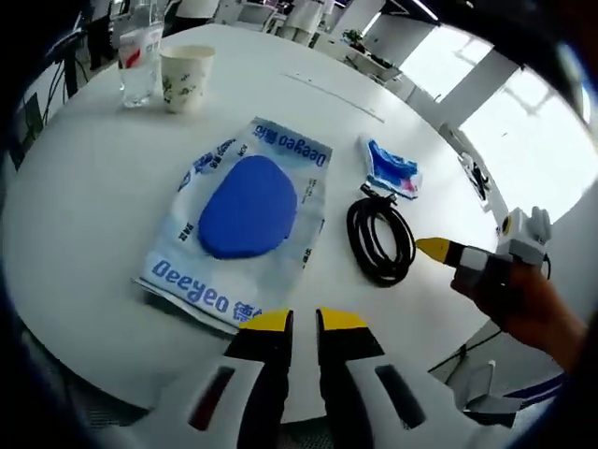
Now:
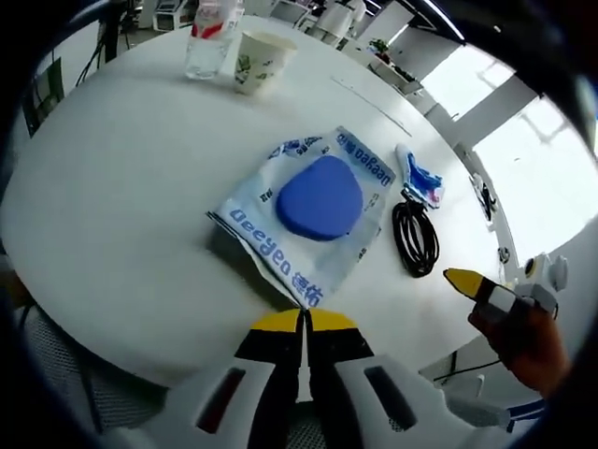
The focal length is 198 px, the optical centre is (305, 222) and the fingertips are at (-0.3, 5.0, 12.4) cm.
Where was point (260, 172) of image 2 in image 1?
[172, 211]
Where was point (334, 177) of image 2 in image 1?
[257, 179]
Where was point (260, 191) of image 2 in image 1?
[177, 231]
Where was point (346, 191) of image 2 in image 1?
[273, 190]
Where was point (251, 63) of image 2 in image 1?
[171, 81]
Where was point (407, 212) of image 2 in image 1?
[368, 210]
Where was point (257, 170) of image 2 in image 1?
[169, 210]
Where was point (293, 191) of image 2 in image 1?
[213, 214]
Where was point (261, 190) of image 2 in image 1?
[178, 230]
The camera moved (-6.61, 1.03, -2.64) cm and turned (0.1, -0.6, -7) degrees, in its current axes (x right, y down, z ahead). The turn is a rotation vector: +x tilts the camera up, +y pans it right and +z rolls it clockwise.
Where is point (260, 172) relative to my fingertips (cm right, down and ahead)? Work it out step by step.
Match in image 1: (172, 211)
Lens distortion: too large to triangulate
Depth by eye: about 16.1 cm
Right of the camera: about -3.8 cm
Down from the camera: about -4.3 cm
Offset = (right, down, depth) - fingertips = (-3.8, -4.3, 16.1) - (-0.3, 5.0, 12.4) = (-3.5, -9.3, 3.7) cm
Would the fingertips close on that exact spot? no
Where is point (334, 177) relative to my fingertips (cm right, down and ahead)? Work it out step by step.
Match in image 1: (257, 179)
Lens distortion: small
Without the rotation = (257, 179) rotated by (-0.1, 0.6, 7) degrees = (265, 174)
Shift in x = 265 - 334 = -69 px
Pixels from centre = 265 - 305 = -40 px
Depth = (focal length * move right - pixels from centre * move ahead) / shift = (198 * (-6.61) - (-40) * (-2.64)) / (-69) = (-1308.78 - 105.6) / (-69) = -1414.38 / (-69) = 20.5 cm
Right of the camera: about 3.2 cm
Down from the camera: about -4.9 cm
Offset = (right, down, depth) - fingertips = (3.2, -4.9, 20.5) - (-0.3, 5.0, 12.4) = (3.5, -9.9, 8.1) cm
Would the fingertips close on that exact spot? no
